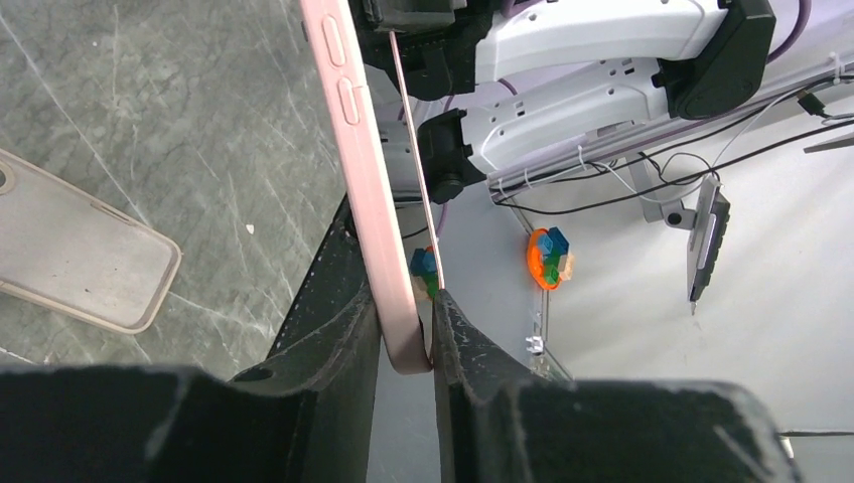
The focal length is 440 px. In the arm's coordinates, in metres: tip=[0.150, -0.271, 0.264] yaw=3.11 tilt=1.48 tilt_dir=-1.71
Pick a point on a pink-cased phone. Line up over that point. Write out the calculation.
Pink-cased phone: pixel (330, 29)
Where the gripper would land: (116, 388)
Gap right in the picture ≈ -0.069 m (measured in the arm's xy plane; from this camera angle, the point appears right of the landing spot)
Gap up in the picture ≈ 0.037 m
Picture right, in the arm's axes = (cos(yaw), sin(yaw)) = (cos(3.11), sin(3.11)) = (-1.000, 0.032)
Picture up, in the arm's axes = (-sin(yaw), cos(yaw)) = (-0.032, -1.000)
Move = gap right × picture right + gap up × picture up = -0.069 × (-1.000, 0.032) + 0.037 × (-0.032, -1.000) = (0.068, -0.039) m
Target = tip + move = (0.150, -0.271) + (0.068, -0.039) = (0.218, -0.310) m
Distance to move = √(0.068² + (-0.039)²) = 0.078 m
Lined up already (within 0.02 m)? 0.078 ≥ 0.02, so no
